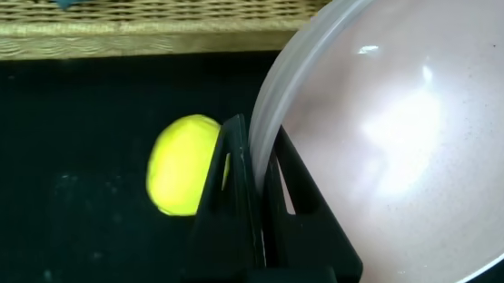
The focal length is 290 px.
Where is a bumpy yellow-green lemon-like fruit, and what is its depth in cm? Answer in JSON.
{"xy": [182, 150], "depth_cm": 20.8}
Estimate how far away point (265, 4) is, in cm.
26.0
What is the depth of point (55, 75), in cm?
24.0
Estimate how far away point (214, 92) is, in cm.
26.2
